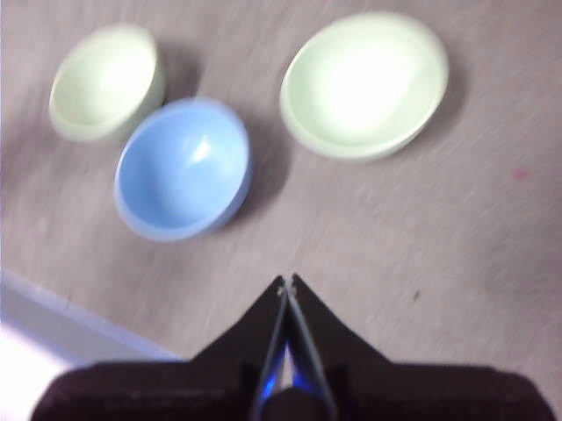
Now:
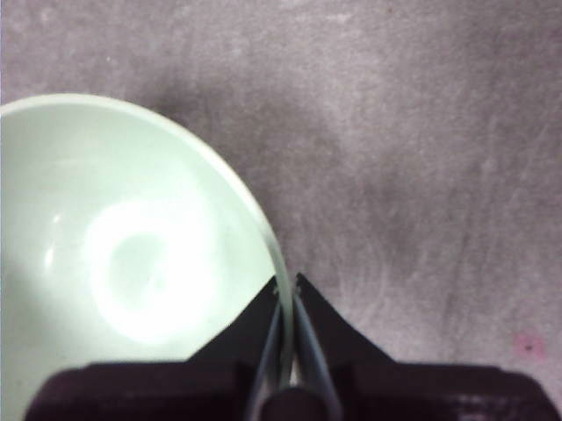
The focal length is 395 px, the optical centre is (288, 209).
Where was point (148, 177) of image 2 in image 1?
[368, 66]
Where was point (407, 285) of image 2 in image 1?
[467, 141]
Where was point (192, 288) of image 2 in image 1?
[369, 119]
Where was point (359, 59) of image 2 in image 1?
[474, 47]
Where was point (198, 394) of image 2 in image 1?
on the gripper
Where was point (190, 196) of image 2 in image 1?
[382, 79]
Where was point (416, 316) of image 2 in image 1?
[467, 154]
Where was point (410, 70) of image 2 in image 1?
[496, 56]
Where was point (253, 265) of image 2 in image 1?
[405, 107]
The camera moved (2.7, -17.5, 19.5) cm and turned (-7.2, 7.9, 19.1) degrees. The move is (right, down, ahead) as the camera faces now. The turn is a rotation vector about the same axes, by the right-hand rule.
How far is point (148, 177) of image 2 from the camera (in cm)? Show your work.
In image 1: (368, 66)
Lens distortion: small
With the camera's turn undone = (368, 66) rotated by (7.2, -7.9, -19.1) degrees = (255, -1)
Parallax in y = -1 - 177 = -178 px
Pixels from centre = -1 - 209 = -210 px
Depth = (focal length * move down - pixels from centre * move ahead) / parallax = (395 * (-17.5) - (-210) * 19.5) / (-178) = (-6912.5 - (-4095)) / (-178) = -2817.5 / (-178) = 15.8 cm
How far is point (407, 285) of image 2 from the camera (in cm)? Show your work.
In image 1: (467, 141)
Lens distortion: small
With the camera's turn undone = (467, 141) rotated by (7.2, -7.9, -19.1) degrees = (372, 48)
Parallax in y = 48 - 285 = -237 px
Pixels from centre = 48 - 209 = -161 px
Depth = (focal length * move down - pixels from centre * move ahead) / parallax = (395 * (-17.5) - (-161) * 19.5) / (-237) = (-6912.5 - (-3139.5)) / (-237) = -3773 / (-237) = 15.9 cm
